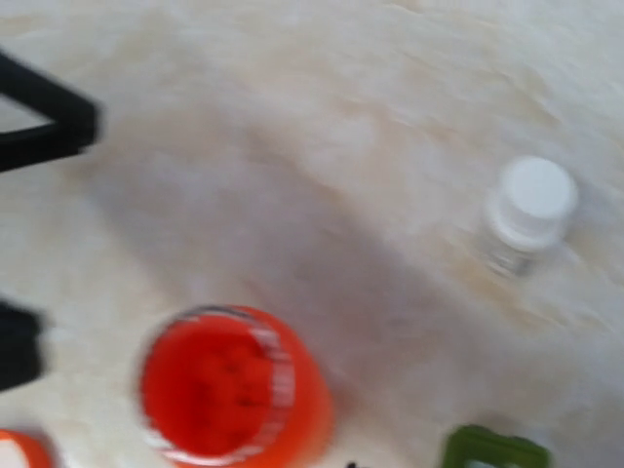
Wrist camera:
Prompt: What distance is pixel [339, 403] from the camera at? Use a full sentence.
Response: The image puts pixel [339, 403] at a depth of 214 mm.

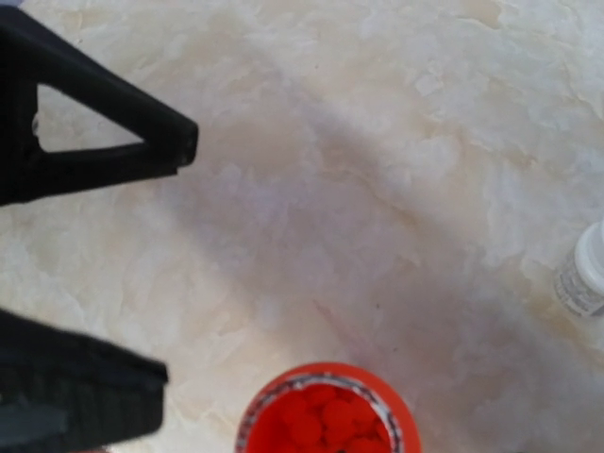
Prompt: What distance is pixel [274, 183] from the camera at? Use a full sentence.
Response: The image puts pixel [274, 183] at a depth of 266 mm.

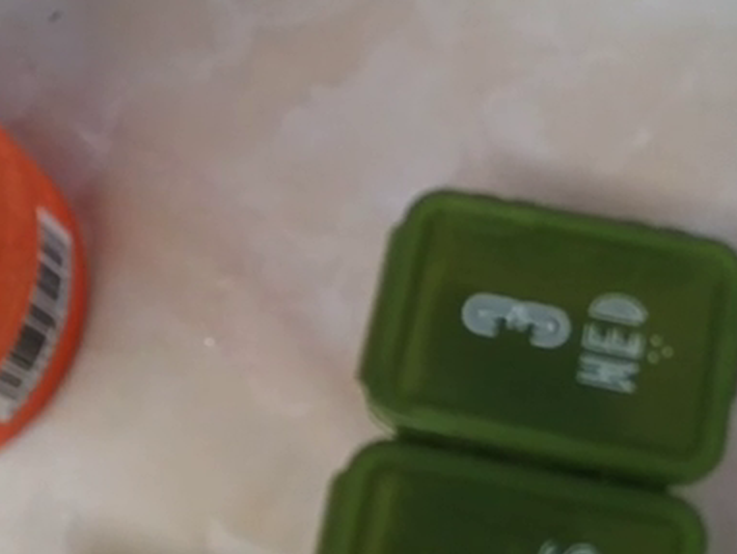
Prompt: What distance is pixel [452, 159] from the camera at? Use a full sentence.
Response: The image puts pixel [452, 159] at a depth of 142 mm.

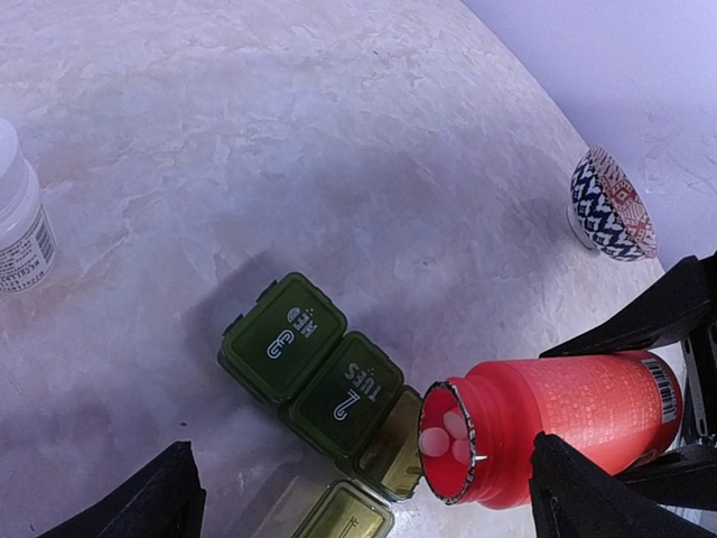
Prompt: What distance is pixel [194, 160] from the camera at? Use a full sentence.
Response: The image puts pixel [194, 160] at a depth of 166 mm.

